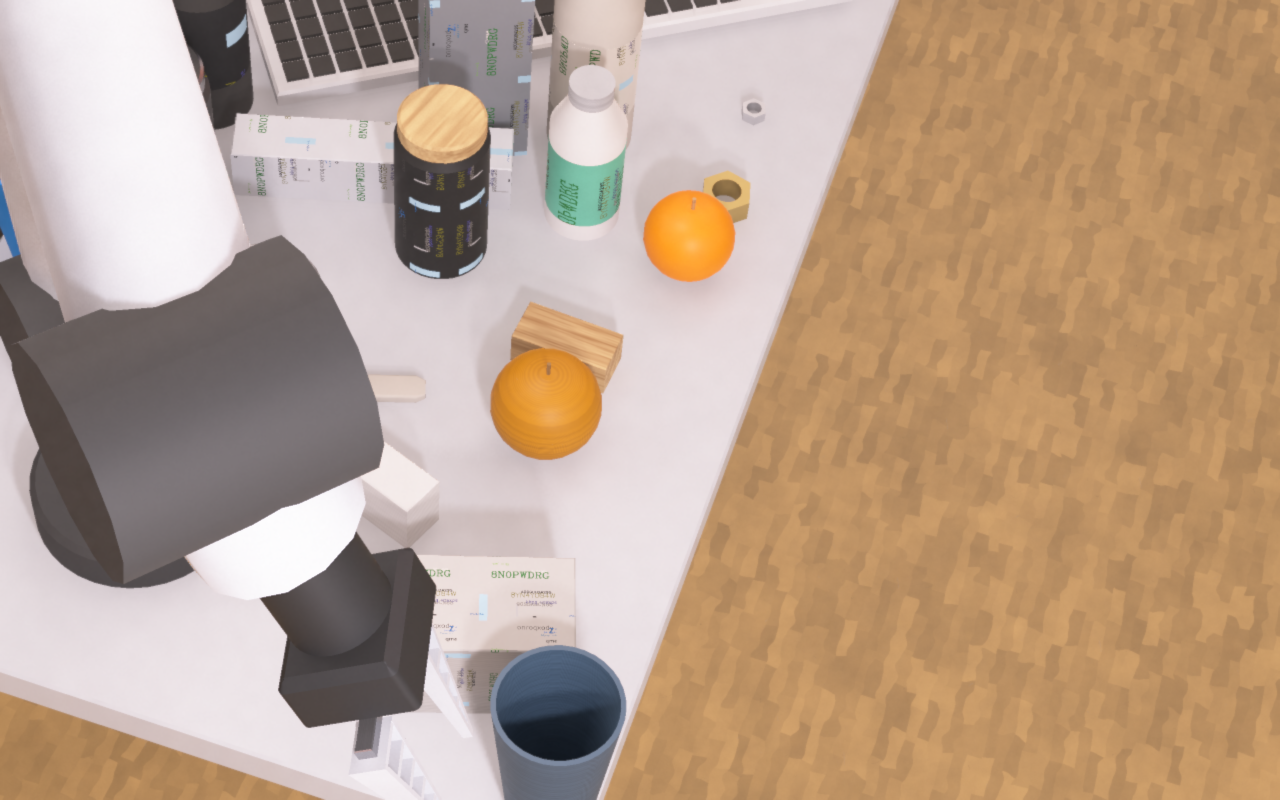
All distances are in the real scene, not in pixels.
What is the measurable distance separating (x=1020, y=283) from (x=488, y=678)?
1.394m

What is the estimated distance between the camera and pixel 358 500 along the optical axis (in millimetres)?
938

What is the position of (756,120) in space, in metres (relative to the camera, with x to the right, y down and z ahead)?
(0.083, -0.199, 1.741)

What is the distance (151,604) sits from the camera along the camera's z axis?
1481 millimetres

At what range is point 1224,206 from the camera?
9.101 feet

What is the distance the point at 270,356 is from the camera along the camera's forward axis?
0.867m

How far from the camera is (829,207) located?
2730 millimetres

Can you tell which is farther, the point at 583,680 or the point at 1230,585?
the point at 1230,585

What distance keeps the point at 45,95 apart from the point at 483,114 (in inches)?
26.37

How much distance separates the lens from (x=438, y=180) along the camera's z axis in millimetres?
1553

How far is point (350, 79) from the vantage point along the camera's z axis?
172.3 cm

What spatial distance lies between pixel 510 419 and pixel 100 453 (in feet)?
2.259

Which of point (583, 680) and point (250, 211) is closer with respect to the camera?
point (583, 680)

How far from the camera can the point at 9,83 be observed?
0.909 meters

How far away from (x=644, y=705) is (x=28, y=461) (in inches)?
36.84

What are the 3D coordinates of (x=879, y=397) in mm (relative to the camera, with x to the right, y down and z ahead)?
(252, -3, 2582)

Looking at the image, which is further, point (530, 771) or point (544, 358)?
point (544, 358)
